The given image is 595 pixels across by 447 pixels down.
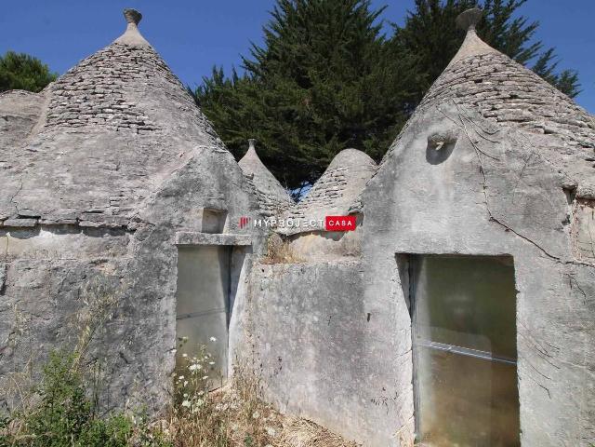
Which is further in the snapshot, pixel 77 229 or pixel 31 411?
pixel 77 229

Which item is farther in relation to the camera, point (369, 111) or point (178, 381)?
point (369, 111)

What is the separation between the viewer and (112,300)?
414 cm

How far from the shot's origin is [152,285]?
4.47 meters

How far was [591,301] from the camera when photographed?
2.81 m

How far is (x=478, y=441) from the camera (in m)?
3.56

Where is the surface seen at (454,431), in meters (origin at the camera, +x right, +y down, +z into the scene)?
(1.54, 2.04, 3.72)

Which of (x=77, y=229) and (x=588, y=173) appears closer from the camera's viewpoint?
(x=588, y=173)

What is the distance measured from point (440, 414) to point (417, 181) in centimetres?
237

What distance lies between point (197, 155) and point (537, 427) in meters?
4.58

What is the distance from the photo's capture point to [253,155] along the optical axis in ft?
28.2

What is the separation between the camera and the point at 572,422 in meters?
2.87

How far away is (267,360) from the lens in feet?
16.8

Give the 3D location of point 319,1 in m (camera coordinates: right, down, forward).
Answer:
(0.87, -8.86, 15.19)

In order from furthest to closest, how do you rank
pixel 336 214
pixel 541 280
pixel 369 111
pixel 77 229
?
pixel 369 111 → pixel 336 214 → pixel 77 229 → pixel 541 280

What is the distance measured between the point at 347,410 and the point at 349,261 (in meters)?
1.66

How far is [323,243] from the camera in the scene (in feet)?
18.0

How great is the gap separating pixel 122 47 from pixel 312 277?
5.05m

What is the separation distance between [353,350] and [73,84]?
562 centimetres

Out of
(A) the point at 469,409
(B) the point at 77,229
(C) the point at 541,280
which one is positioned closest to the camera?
(C) the point at 541,280

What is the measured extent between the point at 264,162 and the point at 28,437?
1310cm

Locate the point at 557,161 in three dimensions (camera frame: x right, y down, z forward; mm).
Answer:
(2493, -593, 3646)

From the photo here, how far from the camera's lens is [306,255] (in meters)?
5.64
